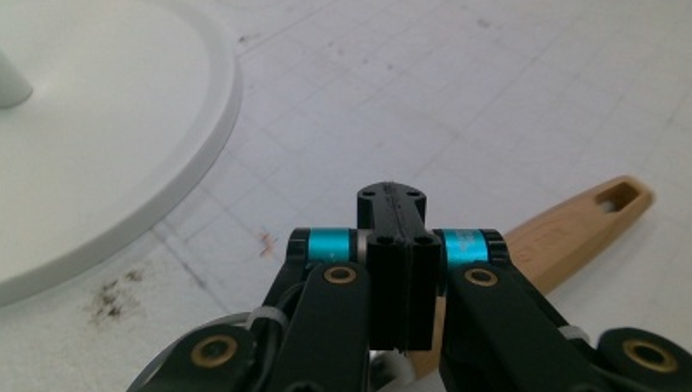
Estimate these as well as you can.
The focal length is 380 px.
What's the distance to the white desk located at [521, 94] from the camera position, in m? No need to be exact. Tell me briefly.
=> Depth: 0.19 m.
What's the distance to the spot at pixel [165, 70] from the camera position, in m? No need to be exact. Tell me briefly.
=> Depth: 0.19 m.
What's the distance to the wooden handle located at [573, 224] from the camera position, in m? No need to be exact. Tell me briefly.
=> Depth: 0.13 m.
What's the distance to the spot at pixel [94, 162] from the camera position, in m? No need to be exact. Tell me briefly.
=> Depth: 0.15 m.
